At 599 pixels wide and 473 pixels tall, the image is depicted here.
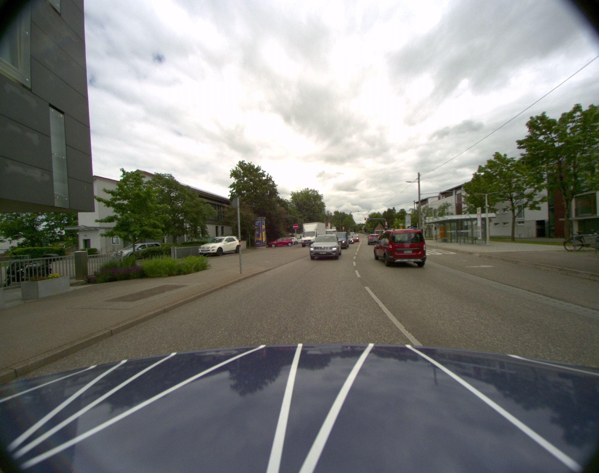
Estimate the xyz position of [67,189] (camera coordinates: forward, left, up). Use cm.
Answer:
(705, 780, 165)

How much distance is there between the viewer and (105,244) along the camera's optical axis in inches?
968

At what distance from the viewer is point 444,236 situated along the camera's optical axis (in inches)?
962

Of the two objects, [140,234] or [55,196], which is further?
[140,234]

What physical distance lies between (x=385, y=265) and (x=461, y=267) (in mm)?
3193

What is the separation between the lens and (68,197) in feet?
23.2

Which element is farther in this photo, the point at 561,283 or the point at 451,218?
the point at 451,218

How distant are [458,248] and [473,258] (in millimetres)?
4586

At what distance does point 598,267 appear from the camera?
723 centimetres

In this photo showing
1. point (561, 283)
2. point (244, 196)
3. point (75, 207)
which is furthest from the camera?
point (244, 196)

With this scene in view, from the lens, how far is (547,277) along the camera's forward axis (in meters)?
6.92

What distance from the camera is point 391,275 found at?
8342mm

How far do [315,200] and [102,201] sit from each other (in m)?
61.8

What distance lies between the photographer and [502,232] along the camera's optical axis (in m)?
35.0

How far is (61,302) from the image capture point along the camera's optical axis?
6.08 metres

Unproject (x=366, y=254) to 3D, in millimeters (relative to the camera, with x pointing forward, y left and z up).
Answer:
(16433, -5120, -1206)

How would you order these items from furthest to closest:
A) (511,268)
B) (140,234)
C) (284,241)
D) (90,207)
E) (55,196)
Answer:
(284,241), (140,234), (511,268), (90,207), (55,196)

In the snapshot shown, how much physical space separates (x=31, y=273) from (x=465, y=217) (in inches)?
1084

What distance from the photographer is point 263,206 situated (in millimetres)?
30393

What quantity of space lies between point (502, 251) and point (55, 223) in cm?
6549

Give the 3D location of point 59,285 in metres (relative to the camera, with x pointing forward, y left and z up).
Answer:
(6.72, 7.71, -1.49)

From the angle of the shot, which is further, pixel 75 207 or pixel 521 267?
pixel 521 267

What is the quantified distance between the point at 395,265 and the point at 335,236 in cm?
647
